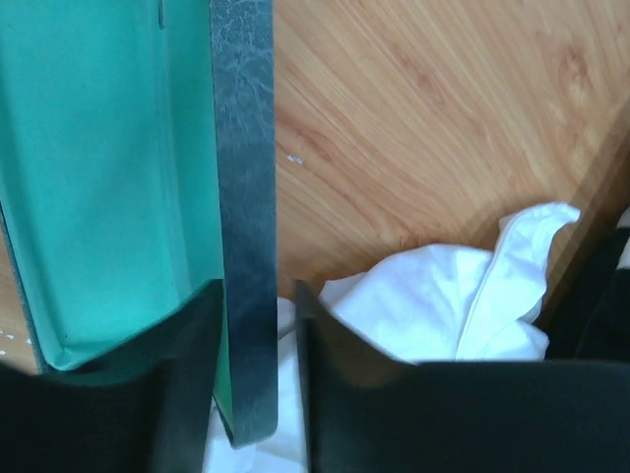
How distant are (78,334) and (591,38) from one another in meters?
0.409

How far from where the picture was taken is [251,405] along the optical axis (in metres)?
0.127

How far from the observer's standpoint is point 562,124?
0.353 m

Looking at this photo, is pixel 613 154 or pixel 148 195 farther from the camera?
pixel 613 154

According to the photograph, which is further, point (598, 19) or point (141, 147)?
point (598, 19)

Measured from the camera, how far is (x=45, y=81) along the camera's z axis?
14.5 centimetres

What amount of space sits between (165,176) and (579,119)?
1.130 feet

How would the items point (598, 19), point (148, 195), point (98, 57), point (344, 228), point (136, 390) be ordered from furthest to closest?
point (598, 19)
point (344, 228)
point (148, 195)
point (98, 57)
point (136, 390)

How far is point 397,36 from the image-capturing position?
244 millimetres

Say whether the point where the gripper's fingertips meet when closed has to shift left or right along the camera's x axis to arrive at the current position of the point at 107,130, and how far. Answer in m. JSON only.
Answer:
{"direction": "left", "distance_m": 0.061}

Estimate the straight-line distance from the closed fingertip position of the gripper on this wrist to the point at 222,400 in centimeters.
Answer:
3.8

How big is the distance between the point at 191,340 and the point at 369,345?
0.125 ft

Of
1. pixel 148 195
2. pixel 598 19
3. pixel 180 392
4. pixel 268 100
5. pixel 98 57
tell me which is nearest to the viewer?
pixel 180 392

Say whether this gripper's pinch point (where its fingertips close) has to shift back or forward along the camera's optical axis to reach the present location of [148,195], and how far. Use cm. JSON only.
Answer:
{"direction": "forward", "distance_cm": 2.6}

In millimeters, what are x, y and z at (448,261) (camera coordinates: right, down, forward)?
(85, 16, 283)

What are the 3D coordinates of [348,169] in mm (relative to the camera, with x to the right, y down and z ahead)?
(19, -39, 249)

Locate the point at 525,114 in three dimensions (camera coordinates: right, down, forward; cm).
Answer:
(15.3, -8.9, 32.4)

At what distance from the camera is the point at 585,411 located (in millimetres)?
33

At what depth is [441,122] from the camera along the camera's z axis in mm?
280

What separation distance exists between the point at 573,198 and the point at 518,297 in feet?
0.482

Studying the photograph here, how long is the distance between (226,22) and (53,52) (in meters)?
0.091

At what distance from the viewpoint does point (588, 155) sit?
0.386 meters

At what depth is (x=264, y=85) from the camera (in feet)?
0.337

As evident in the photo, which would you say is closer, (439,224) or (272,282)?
(272,282)

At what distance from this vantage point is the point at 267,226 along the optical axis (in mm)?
115

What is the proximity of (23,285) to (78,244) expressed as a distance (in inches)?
1.06

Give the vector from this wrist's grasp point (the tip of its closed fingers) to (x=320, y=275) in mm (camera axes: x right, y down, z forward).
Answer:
(23, 5, 109)
